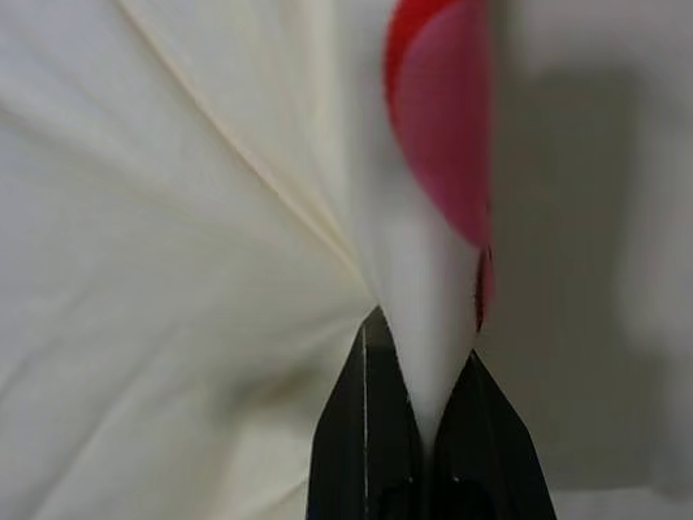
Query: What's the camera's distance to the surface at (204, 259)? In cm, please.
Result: Around 10.8 cm.
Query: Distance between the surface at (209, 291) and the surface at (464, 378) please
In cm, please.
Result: approx 5.7 cm
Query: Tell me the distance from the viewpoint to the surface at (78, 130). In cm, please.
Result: It's about 10.6 cm away.
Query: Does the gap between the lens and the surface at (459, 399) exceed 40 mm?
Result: yep
